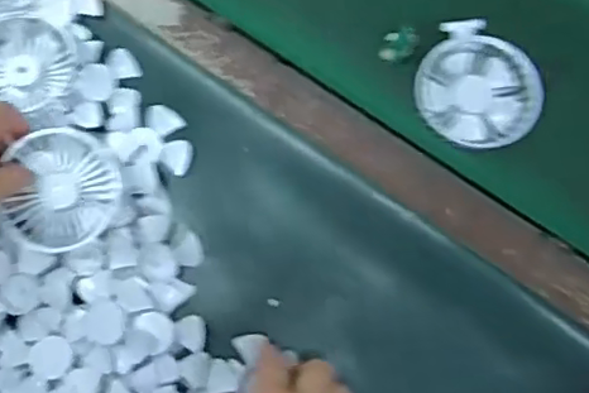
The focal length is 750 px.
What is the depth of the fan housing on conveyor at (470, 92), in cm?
62.1
